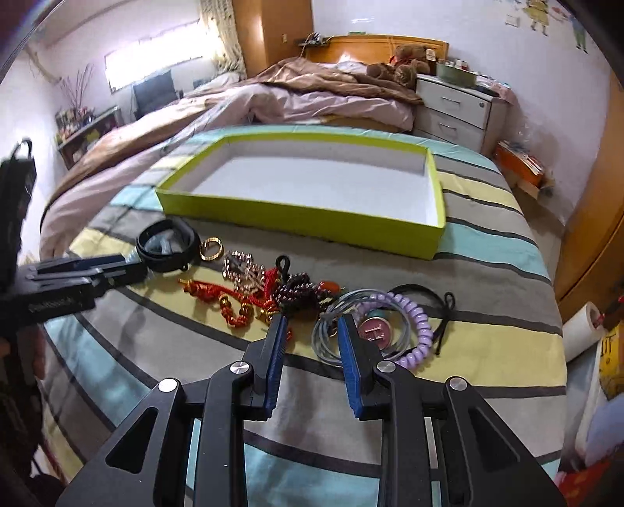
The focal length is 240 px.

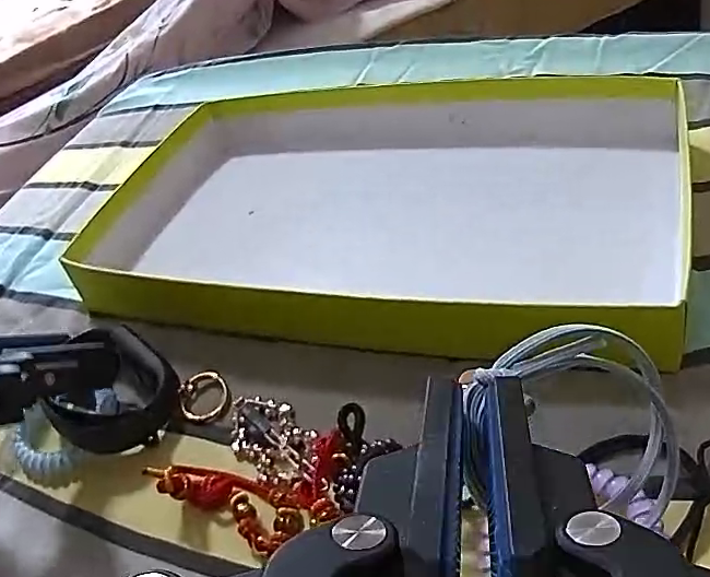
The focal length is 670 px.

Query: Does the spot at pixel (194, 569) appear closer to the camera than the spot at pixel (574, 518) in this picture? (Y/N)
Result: N.
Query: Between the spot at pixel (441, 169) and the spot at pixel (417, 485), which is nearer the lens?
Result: The spot at pixel (417, 485).
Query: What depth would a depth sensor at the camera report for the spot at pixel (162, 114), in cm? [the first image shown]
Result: 116.1 centimeters.
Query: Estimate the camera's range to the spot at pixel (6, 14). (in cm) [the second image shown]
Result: 142.3 centimeters.
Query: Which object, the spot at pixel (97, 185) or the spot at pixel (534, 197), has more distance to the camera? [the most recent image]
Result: The spot at pixel (97, 185).
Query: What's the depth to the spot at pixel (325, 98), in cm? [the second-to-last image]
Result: 79.2 centimeters.
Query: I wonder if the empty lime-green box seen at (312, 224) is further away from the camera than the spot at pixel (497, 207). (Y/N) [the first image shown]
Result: N.
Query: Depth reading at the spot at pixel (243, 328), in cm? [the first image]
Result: 14.5 centimeters.
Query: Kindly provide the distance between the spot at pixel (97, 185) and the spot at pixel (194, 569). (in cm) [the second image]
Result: 30.5 centimeters.
